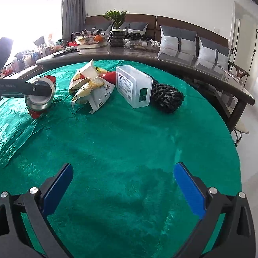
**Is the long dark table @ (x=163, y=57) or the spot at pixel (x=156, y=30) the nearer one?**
The long dark table @ (x=163, y=57), I think.

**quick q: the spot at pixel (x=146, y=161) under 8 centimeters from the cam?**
no

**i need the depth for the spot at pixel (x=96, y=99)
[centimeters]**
19.4 centimeters, roughly.

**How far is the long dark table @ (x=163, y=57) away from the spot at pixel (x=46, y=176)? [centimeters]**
Just about 59.1 centimeters.

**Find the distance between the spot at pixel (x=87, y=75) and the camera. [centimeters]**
23.2 centimeters.

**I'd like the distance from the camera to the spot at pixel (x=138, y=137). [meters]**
It's about 0.167 meters away.

